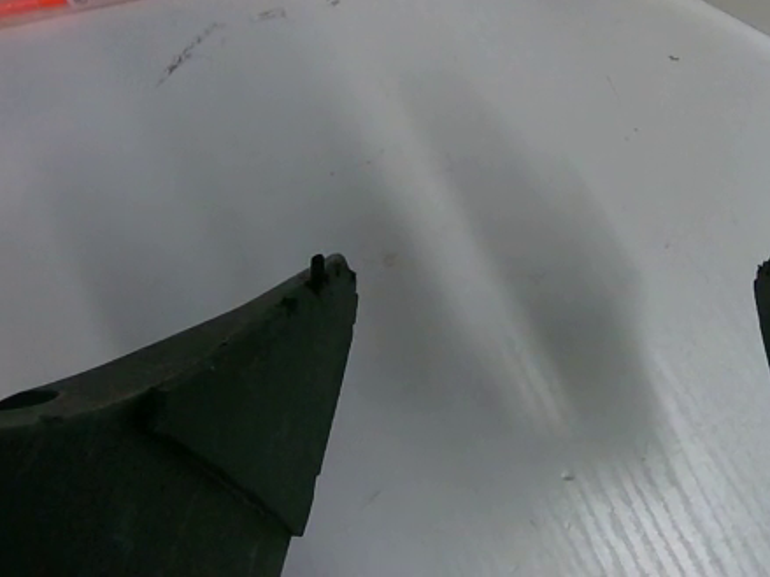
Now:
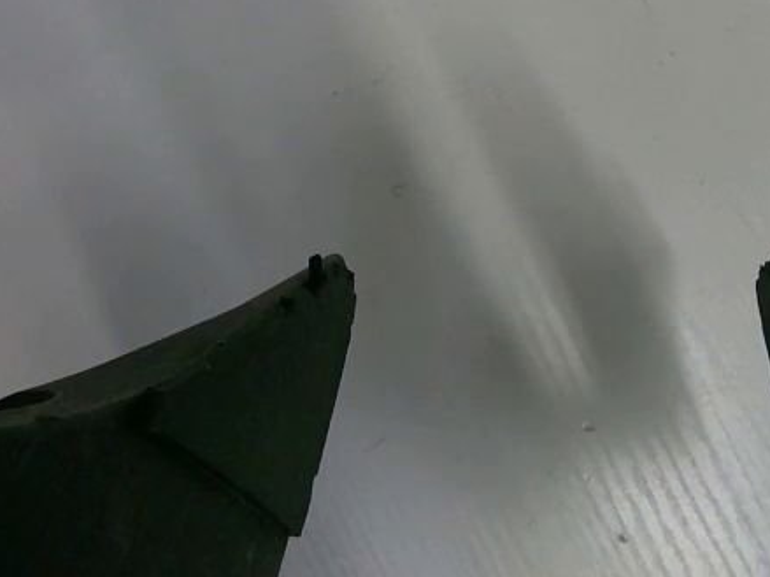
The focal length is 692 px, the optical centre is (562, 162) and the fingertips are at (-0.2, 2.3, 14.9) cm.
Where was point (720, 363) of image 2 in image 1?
[688, 413]
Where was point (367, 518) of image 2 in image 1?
[357, 562]
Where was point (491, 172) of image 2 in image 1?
[474, 240]
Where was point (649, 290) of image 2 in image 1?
[623, 339]
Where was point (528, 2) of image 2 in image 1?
[506, 86]
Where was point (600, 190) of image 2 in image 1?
[574, 251]
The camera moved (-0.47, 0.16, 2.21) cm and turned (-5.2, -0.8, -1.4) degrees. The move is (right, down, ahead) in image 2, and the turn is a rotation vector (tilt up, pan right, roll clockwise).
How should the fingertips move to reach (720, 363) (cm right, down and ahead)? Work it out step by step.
Same point in image 1: (688, 413)
Lens distortion: small
With the camera's turn undone = (688, 413) rotated by (5.2, 0.8, 1.4) degrees = (689, 348)
Parallax in x = 689 - 720 = -31 px
Pixels from centre = 689 - 562 = 127 px
Depth = (focal length * move right - pixels from centre * move ahead) / parallax = (692 * (-0.47) - 127 * 2.21) / (-31) = (-325.24 - 280.67) / (-31) = -605.91 / (-31) = 19.5 cm
Right of the camera = (x - centre x) * depth / focal length = (720 - 562) * 19.5 / 692 = 4.5 cm
Down from the camera = (y - centre y) * depth / focal length = (363 - 162) * 19.5 / 692 = 5.7 cm
From the fingertips = (right, down, depth) - fingertips = (4.5, 5.7, 19.5) - (-0.2, 2.3, 14.9) = (4.7, 3.4, 4.6) cm
If I closed now, would that point be between the fingertips? no
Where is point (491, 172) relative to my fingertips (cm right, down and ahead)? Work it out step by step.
Same point in image 1: (474, 240)
Lens distortion: small
With the camera's turn undone = (474, 240) rotated by (5.2, 0.8, 1.4) degrees = (483, 175)
Parallax in x = 483 - 491 = -8 px, too small to triangulate
Depth by eye ~ 20.0 cm
Right of the camera = (x - centre x) * depth / focal length = (491 - 562) * 20.0 / 692 = -2.1 cm
Down from the camera = (y - centre y) * depth / focal length = (172 - 162) * 20.0 / 692 = 0.3 cm
From the fingertips = (right, down, depth) - fingertips = (-2.1, 0.3, 20.0) - (-0.2, 2.3, 14.9) = (-1.9, -2.0, 5.1) cm
If I closed now, would that point be between the fingertips? no
